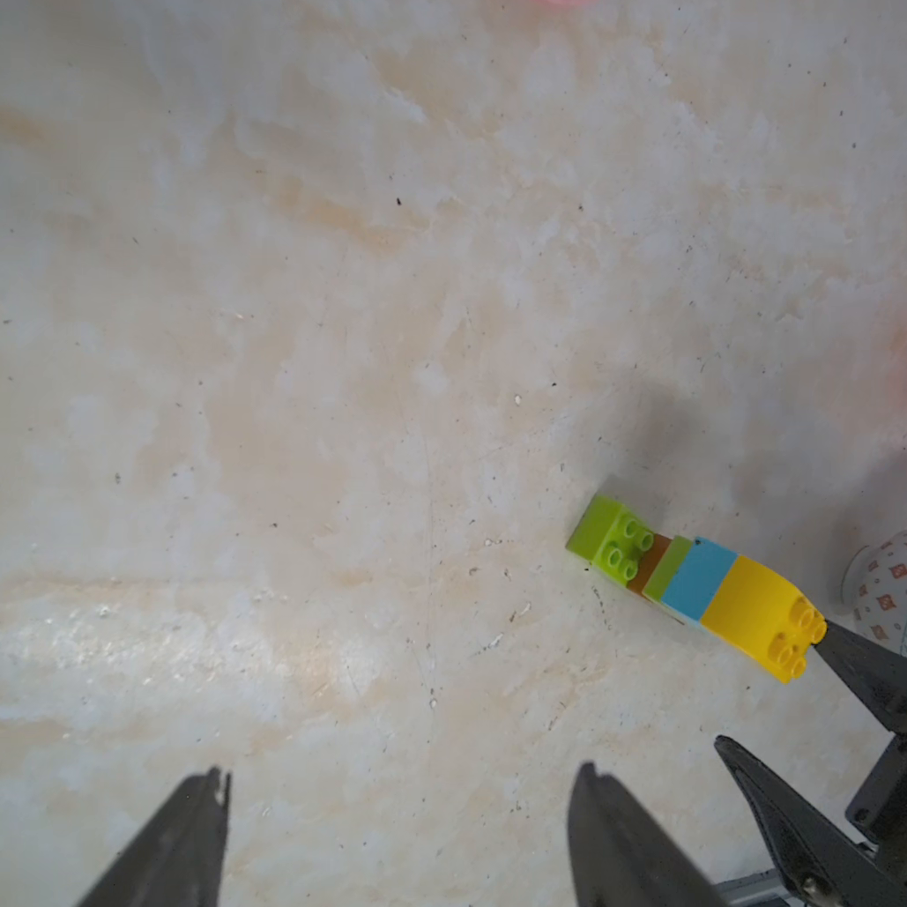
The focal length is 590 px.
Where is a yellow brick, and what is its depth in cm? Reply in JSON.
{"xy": [760, 616], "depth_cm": 23.4}
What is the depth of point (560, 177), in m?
0.25
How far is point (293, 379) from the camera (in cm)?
21.7
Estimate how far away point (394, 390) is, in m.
0.24
